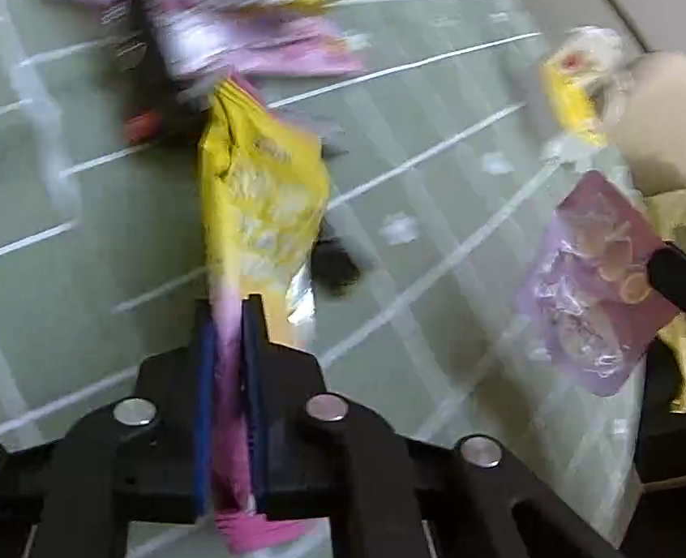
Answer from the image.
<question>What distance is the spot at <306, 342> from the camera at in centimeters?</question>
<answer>16.9</answer>
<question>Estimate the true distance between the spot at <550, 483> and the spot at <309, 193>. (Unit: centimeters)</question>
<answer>19.9</answer>
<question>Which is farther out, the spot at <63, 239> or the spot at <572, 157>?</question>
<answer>spot at <572, 157></answer>
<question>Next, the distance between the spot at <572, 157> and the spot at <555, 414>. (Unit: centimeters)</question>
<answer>18.3</answer>
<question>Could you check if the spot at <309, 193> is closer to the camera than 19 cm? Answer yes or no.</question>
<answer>yes</answer>
